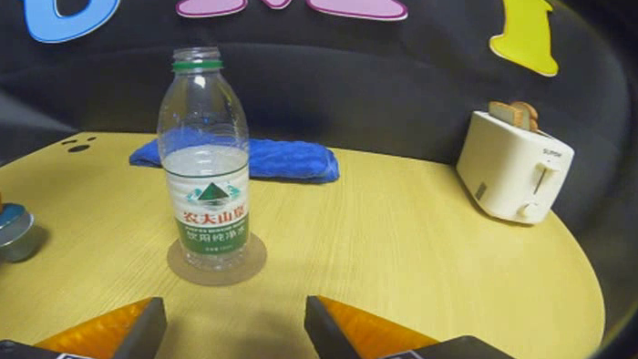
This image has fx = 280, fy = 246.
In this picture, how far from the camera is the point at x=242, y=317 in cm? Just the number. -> 17.5
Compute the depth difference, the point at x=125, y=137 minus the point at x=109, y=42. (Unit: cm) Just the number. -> 14.5
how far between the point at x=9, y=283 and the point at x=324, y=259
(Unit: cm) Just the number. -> 33.3
